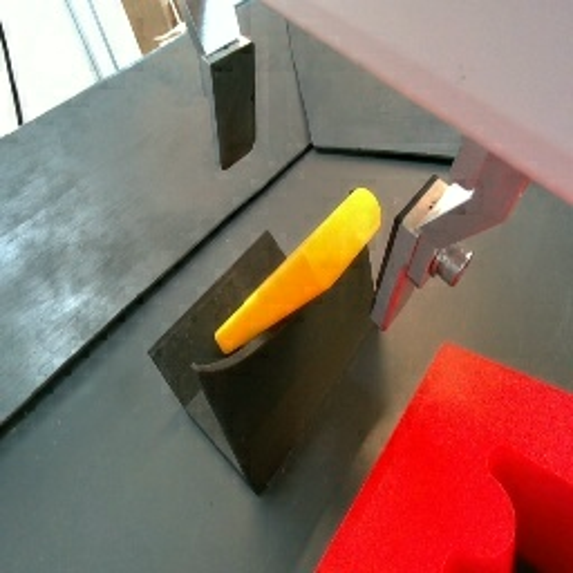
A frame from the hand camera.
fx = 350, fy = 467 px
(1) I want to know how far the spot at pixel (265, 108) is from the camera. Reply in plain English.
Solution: The camera is separated from the spot at pixel (265, 108) by 47.1 centimetres.
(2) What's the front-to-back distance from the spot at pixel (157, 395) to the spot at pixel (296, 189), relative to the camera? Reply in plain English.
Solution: Subtracting the depth of the spot at pixel (157, 395) from that of the spot at pixel (296, 189) gives 14.7 centimetres.
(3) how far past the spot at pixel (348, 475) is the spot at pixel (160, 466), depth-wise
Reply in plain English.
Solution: Along the viewing axis, the spot at pixel (160, 466) lies beyond the spot at pixel (348, 475) by 4.3 centimetres.
